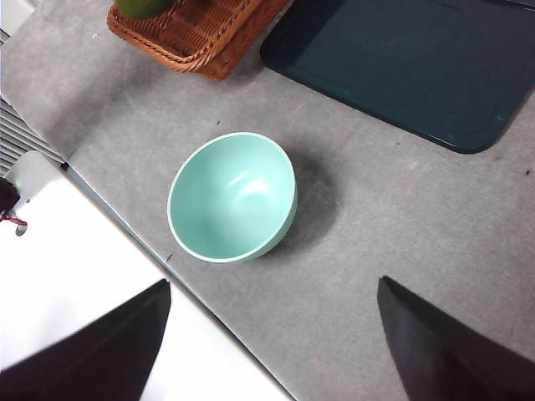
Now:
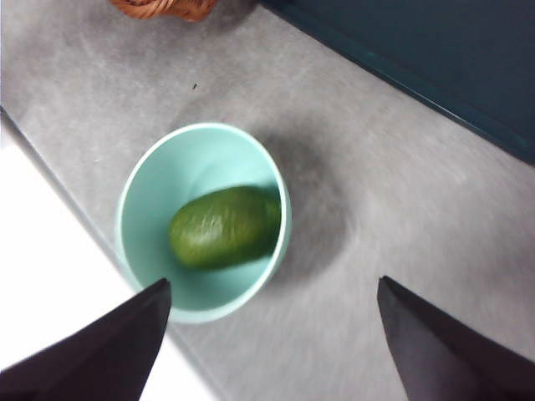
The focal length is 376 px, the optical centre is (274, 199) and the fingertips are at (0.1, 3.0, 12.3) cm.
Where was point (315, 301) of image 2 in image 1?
[316, 260]
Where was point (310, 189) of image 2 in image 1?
[308, 183]
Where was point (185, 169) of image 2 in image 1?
[214, 175]
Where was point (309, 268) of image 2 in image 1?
[310, 238]
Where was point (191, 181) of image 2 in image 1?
[218, 185]
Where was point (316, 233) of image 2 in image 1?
[314, 213]
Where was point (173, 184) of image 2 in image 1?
[205, 189]
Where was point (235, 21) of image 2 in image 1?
[248, 78]
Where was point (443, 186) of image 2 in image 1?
[401, 171]
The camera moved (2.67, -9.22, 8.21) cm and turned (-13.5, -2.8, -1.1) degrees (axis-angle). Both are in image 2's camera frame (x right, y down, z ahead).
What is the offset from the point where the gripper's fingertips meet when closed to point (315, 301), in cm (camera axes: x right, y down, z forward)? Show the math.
In image 1: (316, 260)
Lens distortion: small
With the camera's turn undone = (316, 260) rotated by (13.5, 2.8, 1.1) degrees = (334, 172)
Shift in y = 172 - 301 = -129 px
Pixels from centre = 172 - 199 = -27 px
Depth = (focal length * move down - pixels from centre * move ahead) / shift = (376 * (-9.22) - (-27) * 8.21) / (-129) = (-3466.72 - (-221.67)) / (-129) = -3245.05 / (-129) = 25.2 cm
Right of the camera = (x - centre x) * depth / focal length = (315 - 274) * 25.2 / 376 = 2.7 cm
Down from the camera = (y - centre y) * depth / focal length = (301 - 199) * 25.2 / 376 = 6.8 cm
Offset = (right, down, depth) - fingertips = (2.7, 6.8, 25.2) - (0.1, 3.0, 12.3) = (2.6, 3.8, 12.9) cm
Between the fingers? no
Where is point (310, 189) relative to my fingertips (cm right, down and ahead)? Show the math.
In image 1: (308, 183)
Lens distortion: small
With the camera's turn undone = (308, 183) rotated by (13.5, 2.8, 1.1) degrees = (330, 92)
Shift in y = 92 - 189 = -97 px
Pixels from centre = 92 - 199 = -107 px
Depth = (focal length * move down - pixels from centre * move ahead) / shift = (376 * (-9.22) - (-107) * 8.21) / (-97) = (-3466.72 - (-878.47)) / (-97) = -2588.25 / (-97) = 26.7 cm
Right of the camera = (x - centre x) * depth / focal length = (310 - 274) * 26.7 / 376 = 2.6 cm
Down from the camera = (y - centre y) * depth / focal length = (189 - 199) * 26.7 / 376 = -0.7 cm
Offset = (right, down, depth) - fingertips = (2.6, -0.7, 26.7) - (0.1, 3.0, 12.3) = (2.5, -3.7, 14.4) cm
Between the fingers? no
